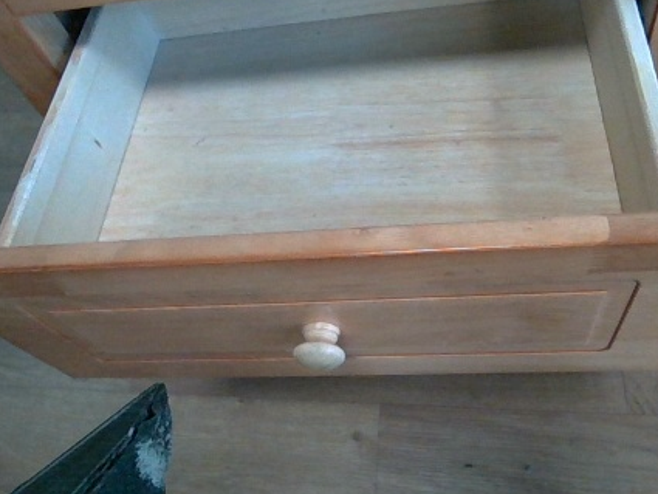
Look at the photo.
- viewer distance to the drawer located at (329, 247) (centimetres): 24.6
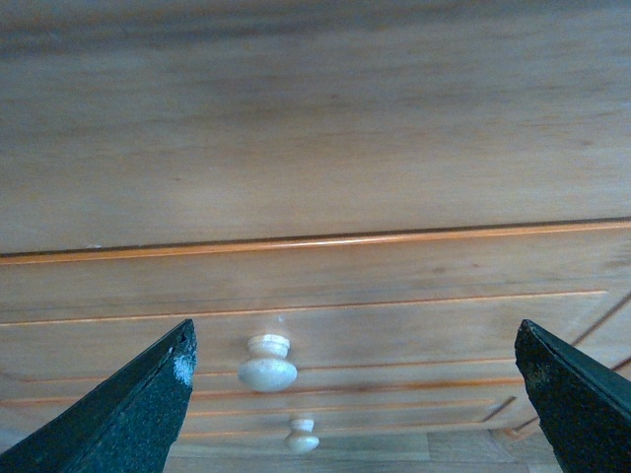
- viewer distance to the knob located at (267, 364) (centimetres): 16.0
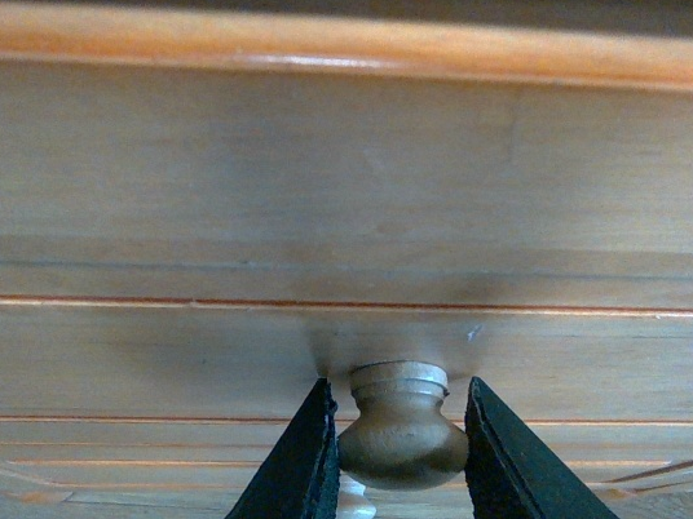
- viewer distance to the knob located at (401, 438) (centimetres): 8.3
